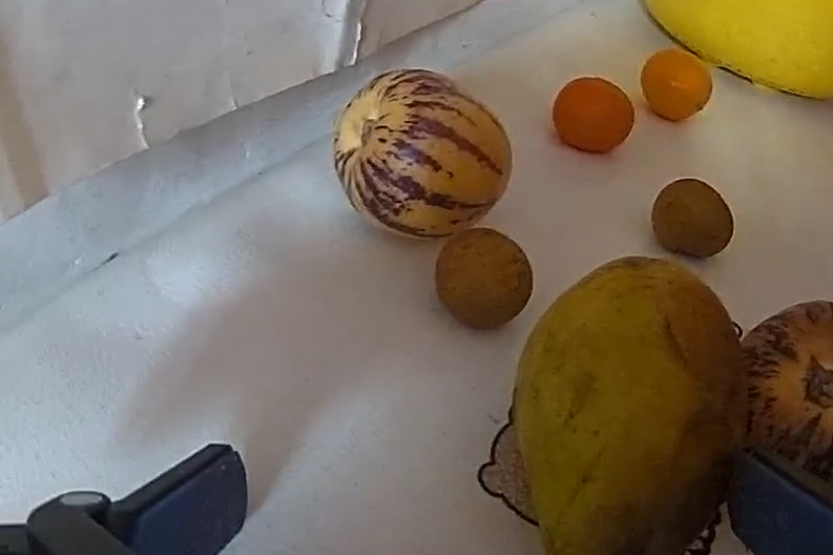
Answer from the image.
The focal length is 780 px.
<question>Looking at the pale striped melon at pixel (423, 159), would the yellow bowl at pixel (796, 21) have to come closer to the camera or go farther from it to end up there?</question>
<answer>closer</answer>
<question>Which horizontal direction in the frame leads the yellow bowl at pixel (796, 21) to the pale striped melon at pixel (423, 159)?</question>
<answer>left</answer>
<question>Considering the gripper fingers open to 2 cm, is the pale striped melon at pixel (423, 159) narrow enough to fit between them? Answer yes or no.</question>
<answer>No.</answer>
